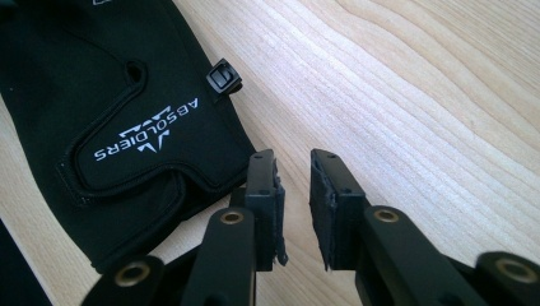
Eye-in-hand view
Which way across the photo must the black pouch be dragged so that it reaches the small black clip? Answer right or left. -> right
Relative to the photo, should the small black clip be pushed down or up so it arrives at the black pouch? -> down
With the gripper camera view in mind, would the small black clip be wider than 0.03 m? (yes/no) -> No.
